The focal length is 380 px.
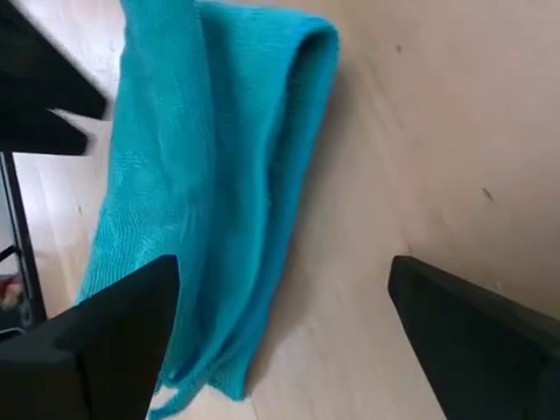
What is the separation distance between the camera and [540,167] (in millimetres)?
77

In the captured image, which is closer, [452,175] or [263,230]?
[452,175]

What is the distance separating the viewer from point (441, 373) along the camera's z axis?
0.088 meters

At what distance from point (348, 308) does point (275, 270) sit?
0.98 inches

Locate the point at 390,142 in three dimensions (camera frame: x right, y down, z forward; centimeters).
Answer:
(2.7, -1.6, 9.4)

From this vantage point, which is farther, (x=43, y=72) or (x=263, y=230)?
(x=43, y=72)

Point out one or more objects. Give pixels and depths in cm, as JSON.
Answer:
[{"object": "teal towel", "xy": [215, 235], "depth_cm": 12.3}]

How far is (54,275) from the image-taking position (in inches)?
8.78

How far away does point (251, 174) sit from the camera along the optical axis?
0.114 metres

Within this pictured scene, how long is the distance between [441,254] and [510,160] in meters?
0.025

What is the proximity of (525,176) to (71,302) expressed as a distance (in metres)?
0.224

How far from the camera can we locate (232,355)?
0.129 meters

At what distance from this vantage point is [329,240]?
10.7 centimetres

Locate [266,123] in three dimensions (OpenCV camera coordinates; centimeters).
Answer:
(-0.4, -2.5, 10.8)

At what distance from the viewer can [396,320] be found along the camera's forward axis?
0.098 meters

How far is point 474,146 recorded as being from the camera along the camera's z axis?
0.275 feet

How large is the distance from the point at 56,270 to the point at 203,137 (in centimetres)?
16.6
